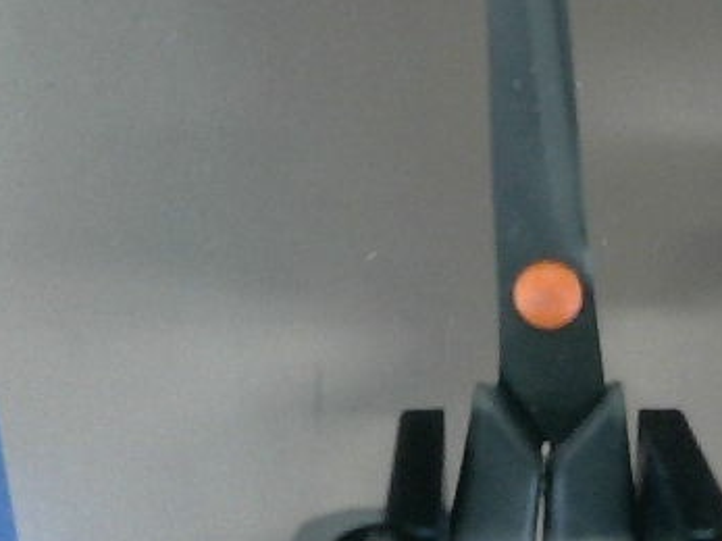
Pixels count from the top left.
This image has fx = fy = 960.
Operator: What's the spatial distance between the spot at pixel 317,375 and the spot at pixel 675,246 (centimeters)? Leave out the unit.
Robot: 8.6
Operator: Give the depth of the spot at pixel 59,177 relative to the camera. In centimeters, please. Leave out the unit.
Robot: 22.6
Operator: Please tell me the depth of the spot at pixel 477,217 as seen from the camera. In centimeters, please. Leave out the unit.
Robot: 20.5
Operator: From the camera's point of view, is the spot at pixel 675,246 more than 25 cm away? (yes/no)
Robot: no
